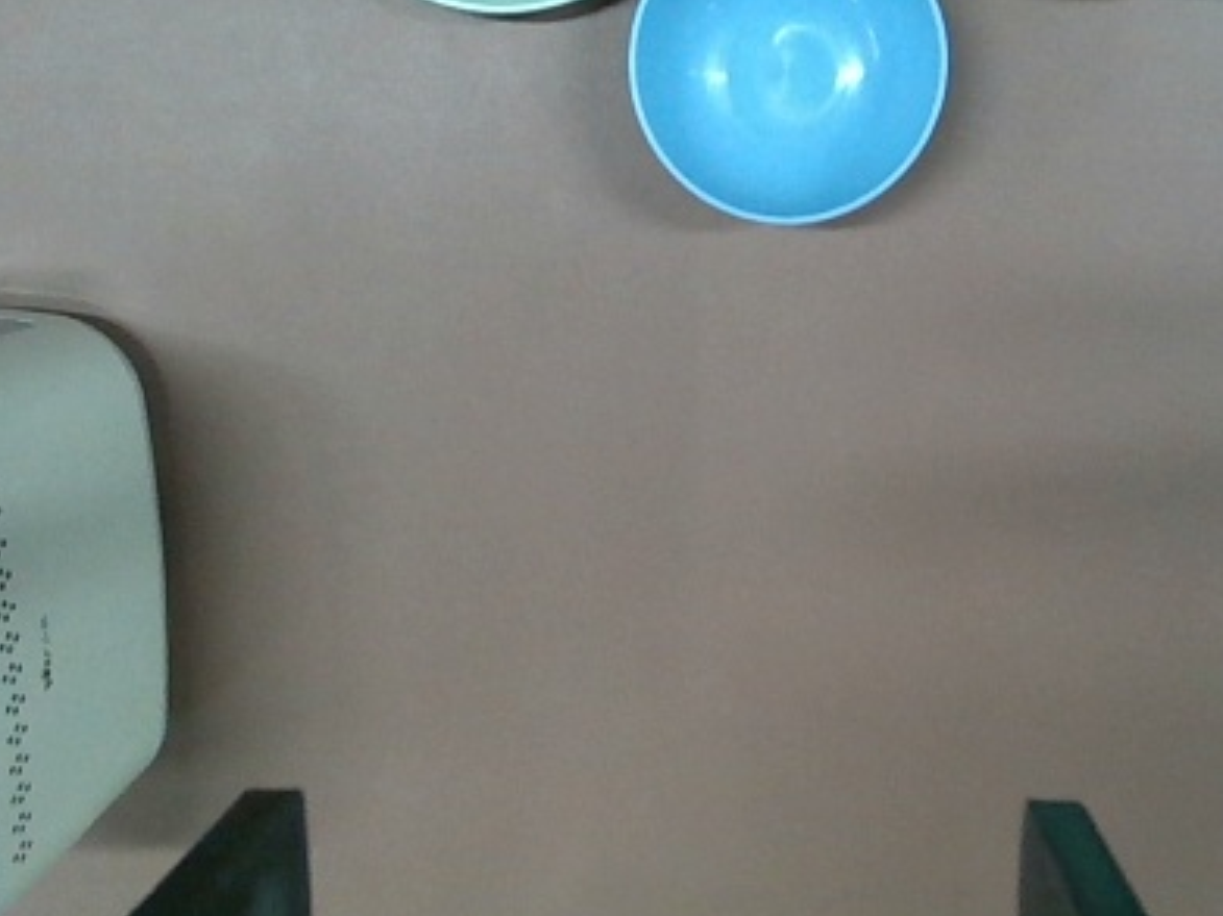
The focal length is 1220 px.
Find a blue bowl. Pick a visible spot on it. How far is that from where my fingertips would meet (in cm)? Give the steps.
Where the fingertips would meet: pixel (665, 865), depth ≈ 16.4 cm
Blue bowl: pixel (789, 32), depth ≈ 55.7 cm
Ahead = object depth - fingertip depth = 55.7 - 16.4 = 39.3 cm
Right of the fingertips ≈ 3.2 cm
Down from the fingertips ≈ -23.5 cm
Straight-line distance = sqrt(ahead^2 + right^2 + down^2) = sqrt(39.3^2 + 3.2^2 + (-23.5)^2) = 45.9 cm
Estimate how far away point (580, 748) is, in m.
0.639
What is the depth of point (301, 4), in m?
0.563
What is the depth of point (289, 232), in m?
0.585
